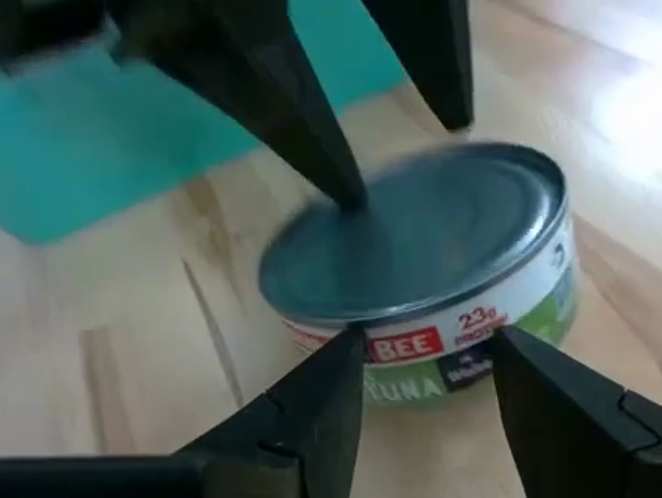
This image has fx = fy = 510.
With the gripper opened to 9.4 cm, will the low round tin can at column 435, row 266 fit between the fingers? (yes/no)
Yes
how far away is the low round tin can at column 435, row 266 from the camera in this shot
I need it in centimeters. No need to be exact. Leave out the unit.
12
